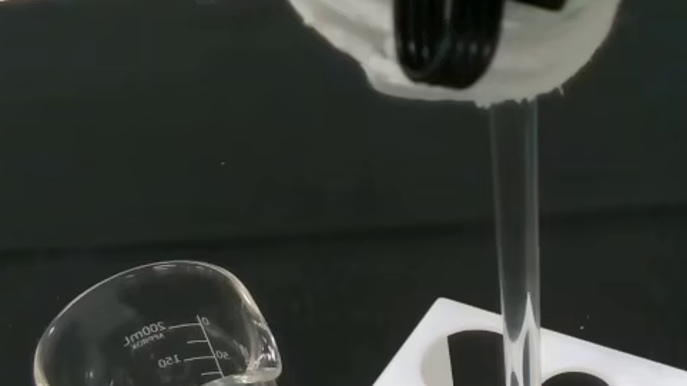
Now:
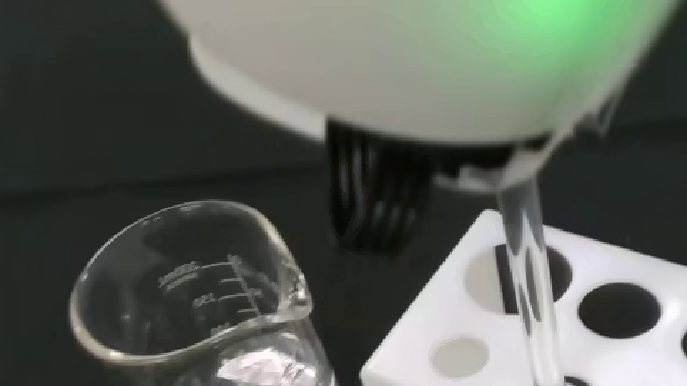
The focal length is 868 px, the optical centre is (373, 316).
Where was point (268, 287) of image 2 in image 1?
[236, 349]
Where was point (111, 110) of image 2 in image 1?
[88, 170]
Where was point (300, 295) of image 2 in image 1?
[269, 357]
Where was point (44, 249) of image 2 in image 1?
[9, 304]
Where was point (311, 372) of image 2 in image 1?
out of view
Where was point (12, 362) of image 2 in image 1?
out of view
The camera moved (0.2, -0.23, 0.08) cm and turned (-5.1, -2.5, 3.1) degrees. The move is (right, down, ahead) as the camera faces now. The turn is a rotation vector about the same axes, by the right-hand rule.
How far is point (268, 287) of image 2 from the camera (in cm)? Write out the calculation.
Match in image 1: (236, 349)
Lens distortion: small
Corrected for the turn = (236, 349) rotated by (5.1, 2.5, -3.1) degrees = (274, 278)
Parallax in y = 278 - 287 = -9 px, too small to triangulate
Depth ~ 30.5 cm
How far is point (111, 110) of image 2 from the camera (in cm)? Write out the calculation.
Match in image 1: (88, 170)
Lens distortion: small
Corrected for the turn = (88, 170) rotated by (5.1, 2.5, -3.1) degrees = (115, 107)
Parallax in x = 115 - 111 = 4 px, too small to triangulate
Depth ~ 51.8 cm
